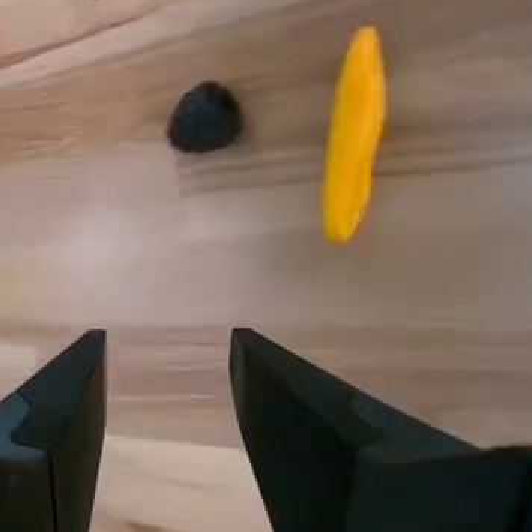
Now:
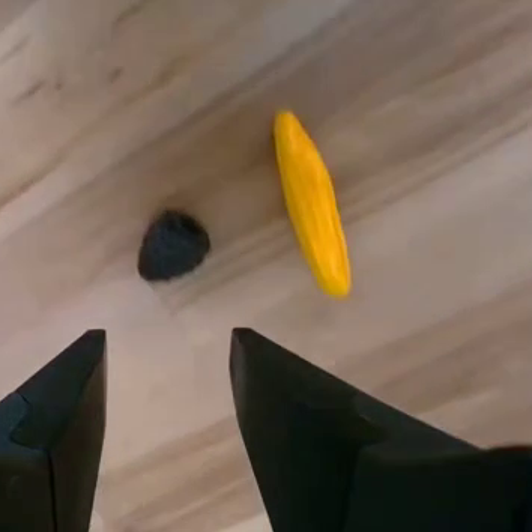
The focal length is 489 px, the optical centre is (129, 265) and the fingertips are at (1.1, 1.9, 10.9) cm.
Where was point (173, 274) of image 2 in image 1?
[195, 148]
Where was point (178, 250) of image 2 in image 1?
[207, 124]
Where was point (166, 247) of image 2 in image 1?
[197, 117]
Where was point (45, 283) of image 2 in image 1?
[93, 118]
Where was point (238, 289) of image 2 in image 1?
[252, 198]
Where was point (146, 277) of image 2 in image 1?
[168, 136]
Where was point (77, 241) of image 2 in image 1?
[133, 90]
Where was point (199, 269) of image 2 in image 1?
[221, 156]
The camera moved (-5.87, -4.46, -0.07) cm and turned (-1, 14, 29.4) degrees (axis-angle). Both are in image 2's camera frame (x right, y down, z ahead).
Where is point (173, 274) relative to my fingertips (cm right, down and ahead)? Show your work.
In image 1: (195, 148)
Lens distortion: small
Corrected for the turn = (195, 148) rotated by (1, -14, -29.4) degrees = (11, 151)
Disparity in x = 11 - 173 = -162 px
Pixels from centre = 11 - 129 = -118 px
Depth = (focal length × move right - pixels from centre × move ahead) / disparity = (489 × (-5.87) - (-118) × (-0.07)) / (-162) = (-2870.43 - 8.26) / (-162) = -2878.69 / (-162) = 17.8 cm
Right of the camera = (x - centre x) × depth / focal length = (173 - 129) × 17.8 / 489 = 1.6 cm
Down from the camera = (y - centre y) × depth / focal length = (274 - 265) × 17.8 / 489 = 0.3 cm
From the fingertips = (right, down, depth) - fingertips = (1.6, 0.3, 17.8) - (1.1, 1.9, 10.9) = (0.5, -1.6, 6.9) cm
Would the fingertips close on that exact spot? no
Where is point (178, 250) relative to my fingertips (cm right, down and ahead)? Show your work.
In image 1: (207, 124)
Lens distortion: small
Corrected for the turn = (207, 124) rotated by (1, -14, -29.4) degrees = (9, 124)
Disparity in x = 9 - 178 = -169 px
Pixels from centre = 9 - 129 = -120 px
Depth = (focal length × move right - pixels from centre × move ahead) / disparity = (489 × (-5.87) - (-120) × (-0.07)) / (-169) = (-2870.43 - 8.4) / (-169) = -2878.83 / (-169) = 17.0 cm
Right of the camera = (x - centre x) × depth / focal length = (178 - 129) × 17.0 / 489 = 1.7 cm
Down from the camera = (y - centre y) × depth / focal length = (250 - 265) × 17.0 / 489 = -0.5 cm
From the fingertips = (right, down, depth) - fingertips = (1.7, -0.5, 17.0) - (1.1, 1.9, 10.9) = (0.6, -2.4, 6.1) cm
Would the fingertips close on that exact spot? no
